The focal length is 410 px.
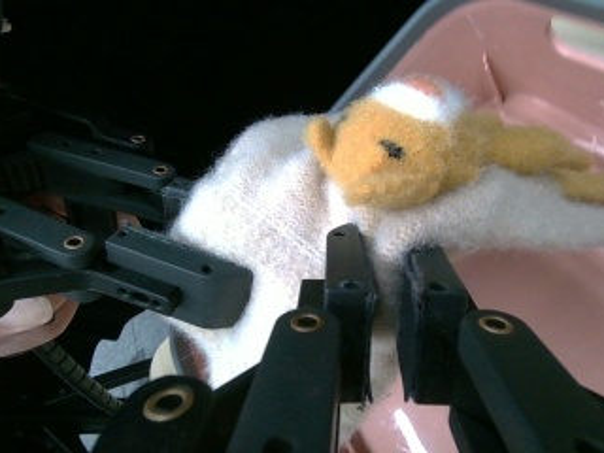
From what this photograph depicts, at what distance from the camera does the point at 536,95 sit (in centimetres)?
24.4

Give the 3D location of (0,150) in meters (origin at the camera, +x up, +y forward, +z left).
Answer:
(0.025, 0.143, 0.099)

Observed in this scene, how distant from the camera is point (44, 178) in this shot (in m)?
0.152

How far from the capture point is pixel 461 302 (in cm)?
6.9

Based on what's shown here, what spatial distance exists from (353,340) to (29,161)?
13.2 centimetres

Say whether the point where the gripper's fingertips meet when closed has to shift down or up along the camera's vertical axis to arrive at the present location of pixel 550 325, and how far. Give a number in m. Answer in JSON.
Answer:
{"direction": "down", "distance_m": 0.045}

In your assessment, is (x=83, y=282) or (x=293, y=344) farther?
(x=83, y=282)

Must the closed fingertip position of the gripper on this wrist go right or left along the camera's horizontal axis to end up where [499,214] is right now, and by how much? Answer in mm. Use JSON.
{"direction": "right", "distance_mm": 30}

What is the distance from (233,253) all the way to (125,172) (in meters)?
0.063

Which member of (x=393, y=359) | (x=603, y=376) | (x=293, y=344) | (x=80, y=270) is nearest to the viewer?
(x=293, y=344)

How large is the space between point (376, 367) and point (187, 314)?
2.45 inches

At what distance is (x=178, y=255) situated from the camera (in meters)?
0.121

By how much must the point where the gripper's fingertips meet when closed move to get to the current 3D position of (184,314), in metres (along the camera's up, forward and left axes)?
(-0.020, 0.015, 0.053)

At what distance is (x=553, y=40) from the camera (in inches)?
7.75

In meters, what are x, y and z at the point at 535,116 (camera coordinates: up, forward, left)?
(0.070, 0.246, -0.147)

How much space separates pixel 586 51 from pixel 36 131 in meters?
0.241

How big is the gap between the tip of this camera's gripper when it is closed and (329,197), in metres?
0.018

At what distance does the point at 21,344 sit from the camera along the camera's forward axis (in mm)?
181

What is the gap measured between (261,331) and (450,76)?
0.211m

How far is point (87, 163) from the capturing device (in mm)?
146

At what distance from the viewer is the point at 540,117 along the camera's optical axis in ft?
0.798

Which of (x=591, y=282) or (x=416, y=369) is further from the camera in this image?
(x=591, y=282)

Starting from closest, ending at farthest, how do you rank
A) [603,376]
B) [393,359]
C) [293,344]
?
[293,344] → [393,359] → [603,376]

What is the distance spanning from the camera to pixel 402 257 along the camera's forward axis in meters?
0.092

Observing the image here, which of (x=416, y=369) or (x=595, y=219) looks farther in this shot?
(x=595, y=219)

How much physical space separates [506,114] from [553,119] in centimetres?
3.0

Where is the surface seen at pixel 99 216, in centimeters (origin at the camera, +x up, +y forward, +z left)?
(0.4, 16.4, 7.7)
